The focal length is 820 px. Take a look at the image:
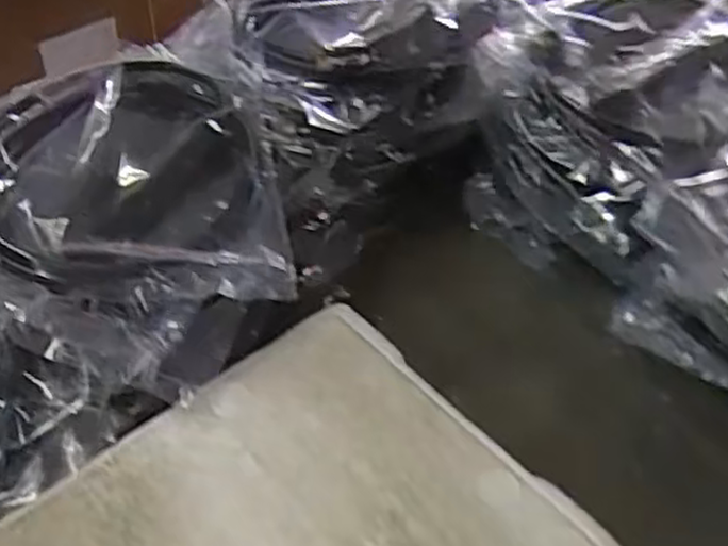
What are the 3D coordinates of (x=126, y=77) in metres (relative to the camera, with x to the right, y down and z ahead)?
(-0.198, -0.163, 0.682)

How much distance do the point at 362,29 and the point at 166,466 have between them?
386 mm

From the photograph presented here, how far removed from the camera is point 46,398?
560 mm

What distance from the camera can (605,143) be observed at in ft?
2.217

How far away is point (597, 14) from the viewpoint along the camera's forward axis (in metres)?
0.768

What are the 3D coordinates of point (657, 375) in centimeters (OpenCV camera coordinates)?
(24.2, 8.5, 68.3)

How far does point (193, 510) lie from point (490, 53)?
461mm

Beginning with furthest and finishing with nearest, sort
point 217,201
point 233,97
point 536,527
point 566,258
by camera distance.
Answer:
point 566,258 > point 233,97 > point 217,201 > point 536,527

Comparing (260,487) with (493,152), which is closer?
(260,487)

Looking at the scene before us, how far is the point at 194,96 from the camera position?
672 mm

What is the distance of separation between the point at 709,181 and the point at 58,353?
49.7cm

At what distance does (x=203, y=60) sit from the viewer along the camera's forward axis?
2.238ft

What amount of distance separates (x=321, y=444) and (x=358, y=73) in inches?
12.03

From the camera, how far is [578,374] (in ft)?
2.270

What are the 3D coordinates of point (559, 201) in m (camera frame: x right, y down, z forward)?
(0.170, -0.062, 0.724)

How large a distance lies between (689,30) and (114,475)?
620mm

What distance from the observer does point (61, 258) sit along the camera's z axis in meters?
0.544

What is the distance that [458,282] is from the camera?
73.8 cm

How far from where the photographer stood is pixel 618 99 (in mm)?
693

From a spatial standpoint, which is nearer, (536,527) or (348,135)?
(536,527)

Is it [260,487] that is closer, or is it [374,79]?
[260,487]

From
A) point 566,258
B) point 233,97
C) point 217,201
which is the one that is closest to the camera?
point 217,201

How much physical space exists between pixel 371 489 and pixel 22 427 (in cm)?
24.0
